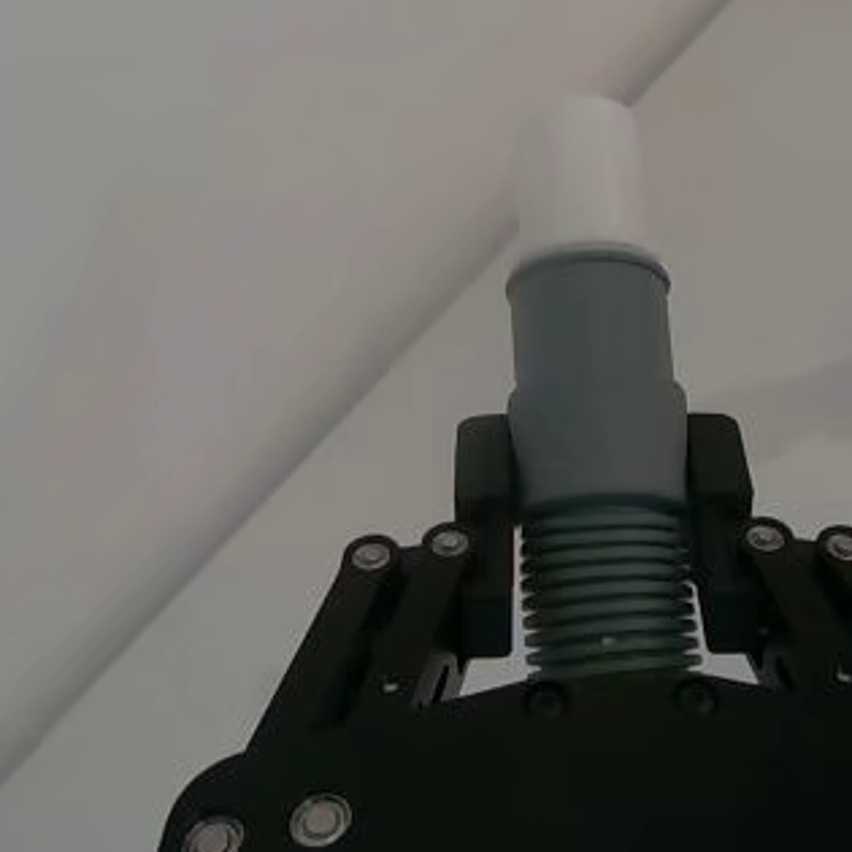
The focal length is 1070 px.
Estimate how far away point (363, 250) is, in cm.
40.6
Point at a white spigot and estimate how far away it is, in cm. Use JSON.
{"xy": [580, 182], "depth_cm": 15.6}
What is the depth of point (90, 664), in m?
0.346
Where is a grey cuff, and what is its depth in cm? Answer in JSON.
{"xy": [590, 358], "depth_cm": 14.8}
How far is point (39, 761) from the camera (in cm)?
31.8
